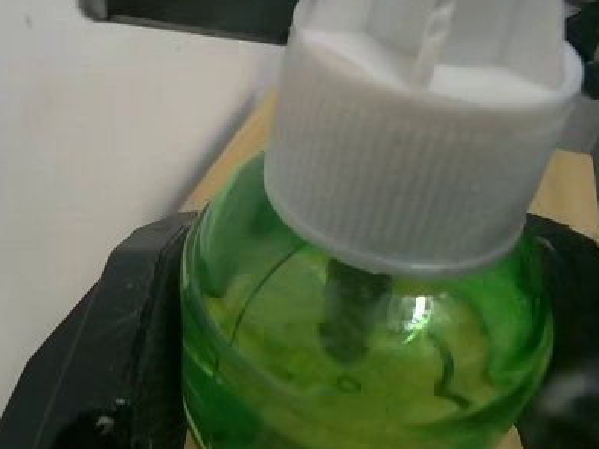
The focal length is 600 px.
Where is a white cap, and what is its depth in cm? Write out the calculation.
Position in the image: (432, 76)
Endpoints: (298, 8), (577, 58)
Size in the image = sqrt((577 - 298)^2 + (58 - 8)^2) = 283 px
Actual size: about 2.7 cm
Depth = focal length * actual size / size in the image = 600 * 2.7 / 283 = 5.7 cm
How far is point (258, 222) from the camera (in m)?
0.065
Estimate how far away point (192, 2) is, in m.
0.064
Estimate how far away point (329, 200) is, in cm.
5.7
